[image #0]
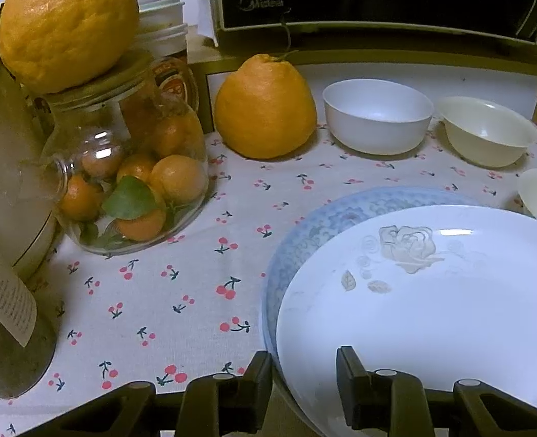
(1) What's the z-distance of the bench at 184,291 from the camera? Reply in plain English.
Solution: The camera is separated from the bench at 184,291 by 0.230 metres.
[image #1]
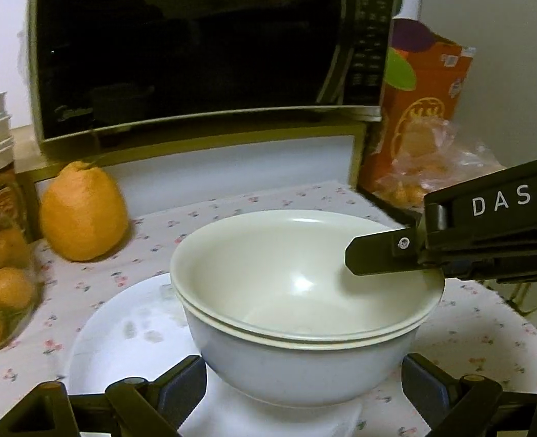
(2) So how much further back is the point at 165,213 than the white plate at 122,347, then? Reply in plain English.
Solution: Measured from the camera, the point at 165,213 sits behind the white plate at 122,347 by 0.220 metres.
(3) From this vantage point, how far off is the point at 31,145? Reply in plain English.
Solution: The point at 31,145 appears at a camera distance of 0.453 metres.
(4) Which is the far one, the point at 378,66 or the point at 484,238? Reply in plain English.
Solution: Of the point at 378,66 and the point at 484,238, the more distant from the viewpoint is the point at 378,66.
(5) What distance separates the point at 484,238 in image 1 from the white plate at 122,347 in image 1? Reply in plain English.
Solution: Taking depth into account, the point at 484,238 in image 1 and the white plate at 122,347 in image 1 are 0.213 metres apart.
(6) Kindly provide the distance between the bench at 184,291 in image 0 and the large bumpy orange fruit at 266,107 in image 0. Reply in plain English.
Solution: The estimated distance from the large bumpy orange fruit at 266,107 in image 0 to the bench at 184,291 in image 0 is 0.166 metres.
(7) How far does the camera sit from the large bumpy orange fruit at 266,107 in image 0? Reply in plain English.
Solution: The camera is separated from the large bumpy orange fruit at 266,107 in image 0 by 0.309 metres.
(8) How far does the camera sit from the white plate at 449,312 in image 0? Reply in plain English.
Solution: The white plate at 449,312 in image 0 appears at a camera distance of 0.173 metres.
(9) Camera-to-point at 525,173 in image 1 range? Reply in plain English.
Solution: From the lens, the point at 525,173 in image 1 is about 0.087 metres away.
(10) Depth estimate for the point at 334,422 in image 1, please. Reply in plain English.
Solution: The estimated depth of the point at 334,422 in image 1 from the camera is 0.195 metres.
